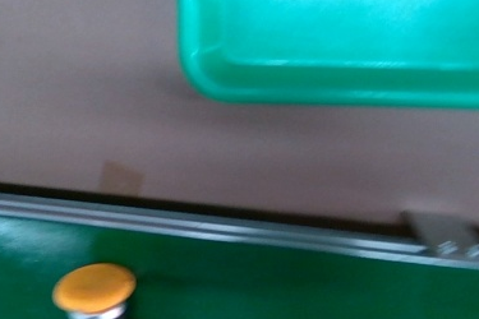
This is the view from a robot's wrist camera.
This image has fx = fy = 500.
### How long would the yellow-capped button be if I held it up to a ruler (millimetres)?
around 42 mm

